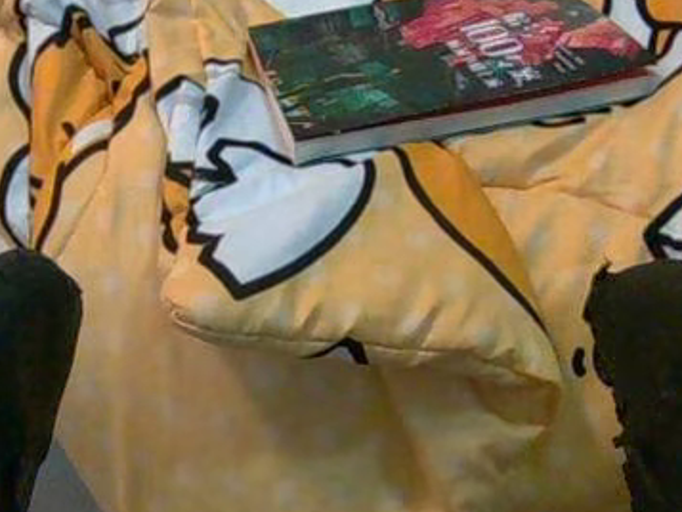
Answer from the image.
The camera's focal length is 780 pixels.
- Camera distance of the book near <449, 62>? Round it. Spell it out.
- forty-three centimetres
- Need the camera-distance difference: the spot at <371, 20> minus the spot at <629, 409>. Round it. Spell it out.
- thirty-eight centimetres
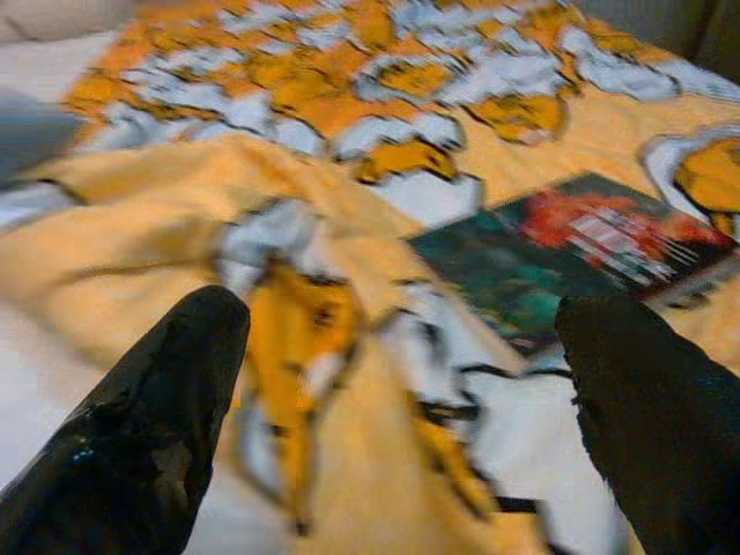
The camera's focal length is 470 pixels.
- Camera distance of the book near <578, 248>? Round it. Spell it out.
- thirty-three centimetres
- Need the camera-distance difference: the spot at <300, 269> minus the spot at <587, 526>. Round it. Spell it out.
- eleven centimetres
